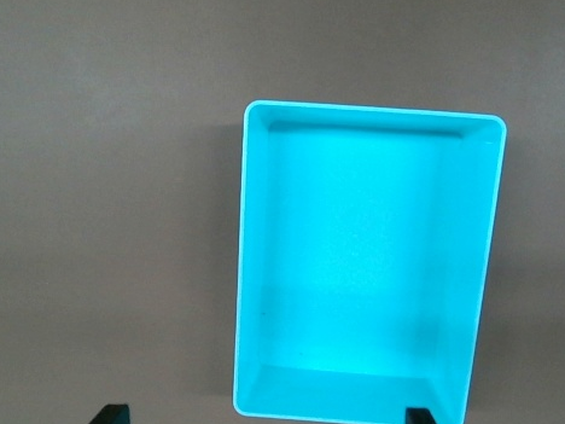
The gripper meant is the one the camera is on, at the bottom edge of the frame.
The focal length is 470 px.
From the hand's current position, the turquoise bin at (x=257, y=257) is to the left.
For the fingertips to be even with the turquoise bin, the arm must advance 14.4 inches.
